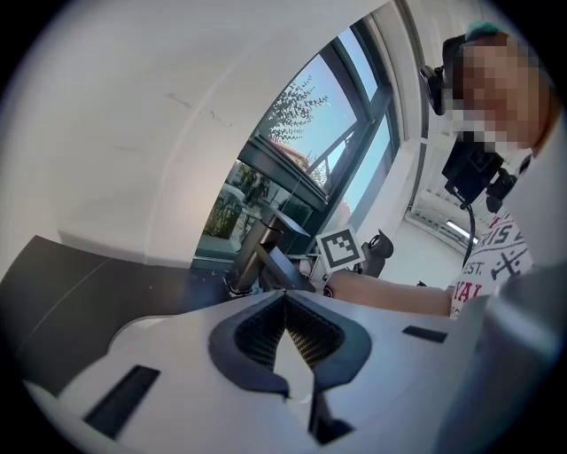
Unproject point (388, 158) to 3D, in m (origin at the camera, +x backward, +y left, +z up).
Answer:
(-1.556, -1.539, 1.013)

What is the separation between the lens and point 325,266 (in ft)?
0.671

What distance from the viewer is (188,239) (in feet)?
0.765

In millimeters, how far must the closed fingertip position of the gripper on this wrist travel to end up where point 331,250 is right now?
122

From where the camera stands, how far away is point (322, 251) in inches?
8.38

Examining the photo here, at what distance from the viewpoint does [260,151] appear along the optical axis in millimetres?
503

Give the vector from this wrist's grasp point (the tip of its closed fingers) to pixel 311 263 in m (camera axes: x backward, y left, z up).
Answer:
(-0.118, -0.040, -0.011)

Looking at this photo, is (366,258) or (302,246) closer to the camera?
(366,258)

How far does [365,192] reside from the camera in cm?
157.8

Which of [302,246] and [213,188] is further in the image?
[302,246]

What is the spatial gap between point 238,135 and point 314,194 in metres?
0.685

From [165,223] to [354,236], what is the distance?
328 millimetres

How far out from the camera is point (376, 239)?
88.8 cm

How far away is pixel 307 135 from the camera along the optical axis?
0.686 metres

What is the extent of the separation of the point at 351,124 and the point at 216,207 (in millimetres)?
1142

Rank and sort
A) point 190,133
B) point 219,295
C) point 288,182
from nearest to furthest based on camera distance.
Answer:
point 190,133
point 219,295
point 288,182

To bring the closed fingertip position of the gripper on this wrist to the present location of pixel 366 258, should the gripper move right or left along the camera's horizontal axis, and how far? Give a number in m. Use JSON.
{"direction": "right", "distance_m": 0.560}

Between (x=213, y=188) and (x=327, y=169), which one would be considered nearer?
(x=213, y=188)

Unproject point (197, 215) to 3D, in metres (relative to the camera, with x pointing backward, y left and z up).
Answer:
(-0.224, 0.162, 0.022)

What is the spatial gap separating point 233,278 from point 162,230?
0.530 ft

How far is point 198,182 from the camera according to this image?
0.199m

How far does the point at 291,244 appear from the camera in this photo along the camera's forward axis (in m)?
1.068

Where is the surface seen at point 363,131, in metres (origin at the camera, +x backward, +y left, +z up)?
(-0.833, -0.626, 0.750)

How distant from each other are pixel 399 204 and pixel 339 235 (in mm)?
2829

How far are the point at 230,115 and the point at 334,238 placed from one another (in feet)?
0.882

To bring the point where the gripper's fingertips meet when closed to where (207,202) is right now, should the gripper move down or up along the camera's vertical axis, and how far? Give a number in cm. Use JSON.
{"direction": "up", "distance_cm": 9.8}

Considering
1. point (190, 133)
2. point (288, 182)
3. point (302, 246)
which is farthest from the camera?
point (302, 246)
